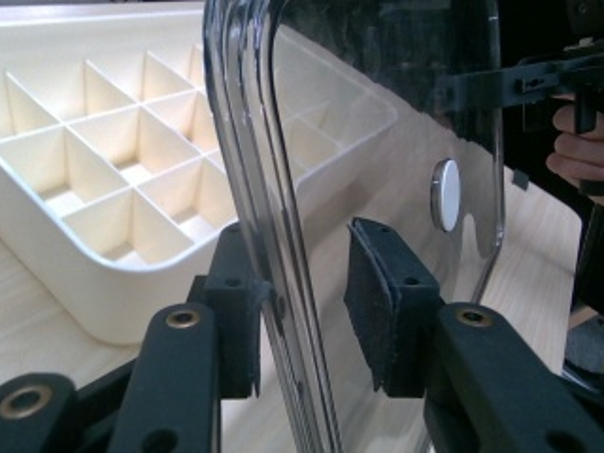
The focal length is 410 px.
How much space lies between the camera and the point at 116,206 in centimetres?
21.6

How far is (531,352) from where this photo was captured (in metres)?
0.065

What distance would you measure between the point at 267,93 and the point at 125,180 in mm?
171

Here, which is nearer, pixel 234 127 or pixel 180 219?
pixel 234 127

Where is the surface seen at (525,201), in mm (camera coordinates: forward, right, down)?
(523, 271, -31)

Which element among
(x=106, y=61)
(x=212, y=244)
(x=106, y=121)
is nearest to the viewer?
(x=212, y=244)

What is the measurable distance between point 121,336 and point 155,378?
0.528 feet

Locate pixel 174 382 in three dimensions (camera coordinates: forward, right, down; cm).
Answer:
(5.5, -1.8, 2.1)

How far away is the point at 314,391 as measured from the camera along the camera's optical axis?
9.4 cm

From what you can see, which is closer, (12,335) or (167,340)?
(167,340)

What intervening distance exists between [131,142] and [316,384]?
0.252m

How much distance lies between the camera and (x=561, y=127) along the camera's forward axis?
1.087 ft

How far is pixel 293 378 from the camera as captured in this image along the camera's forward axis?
0.093 m

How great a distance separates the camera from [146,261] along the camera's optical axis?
0.803 ft

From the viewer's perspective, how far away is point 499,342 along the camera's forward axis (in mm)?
67

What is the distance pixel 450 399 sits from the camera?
0.239 ft

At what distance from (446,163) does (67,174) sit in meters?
0.239

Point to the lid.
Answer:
(376, 114)
